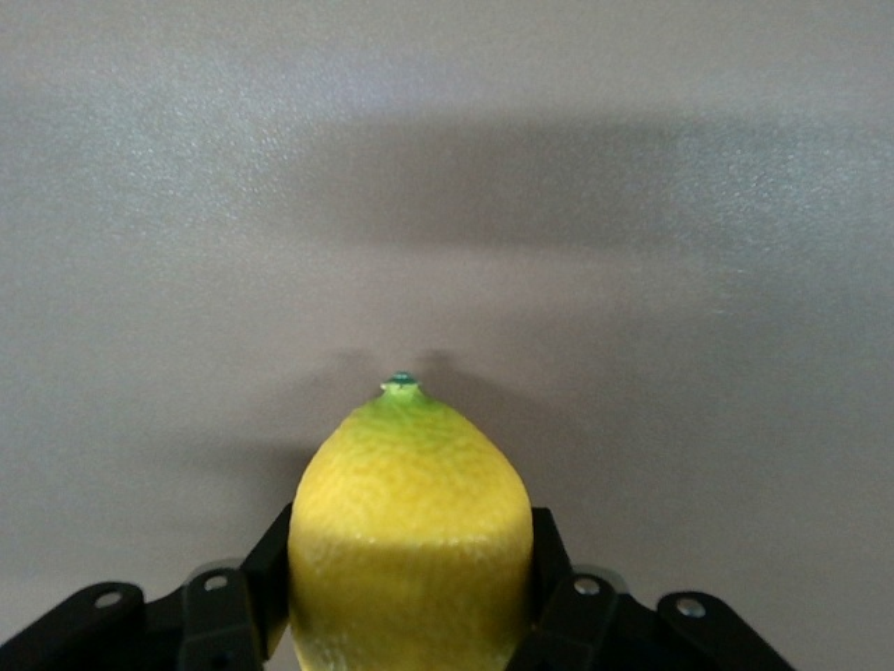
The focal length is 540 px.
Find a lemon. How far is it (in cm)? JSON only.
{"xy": [411, 534], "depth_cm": 11.0}
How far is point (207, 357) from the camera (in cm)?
14.4
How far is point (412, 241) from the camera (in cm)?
13.8
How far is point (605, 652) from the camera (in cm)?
9.1
